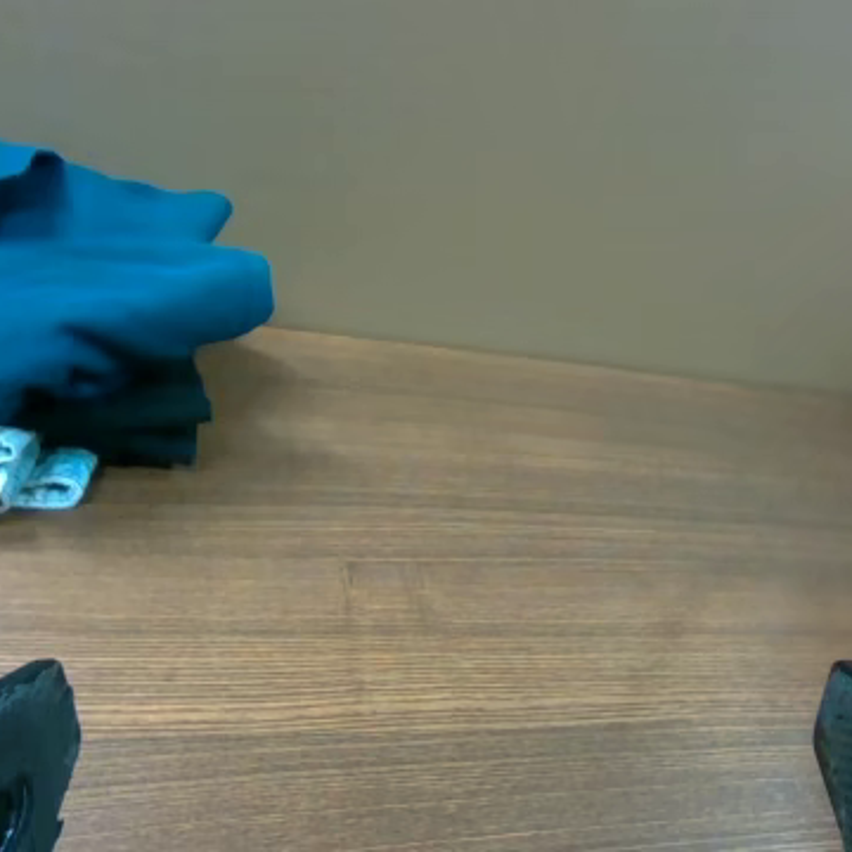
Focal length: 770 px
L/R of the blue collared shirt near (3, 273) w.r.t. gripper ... left
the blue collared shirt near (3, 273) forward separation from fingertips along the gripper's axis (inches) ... 11.0
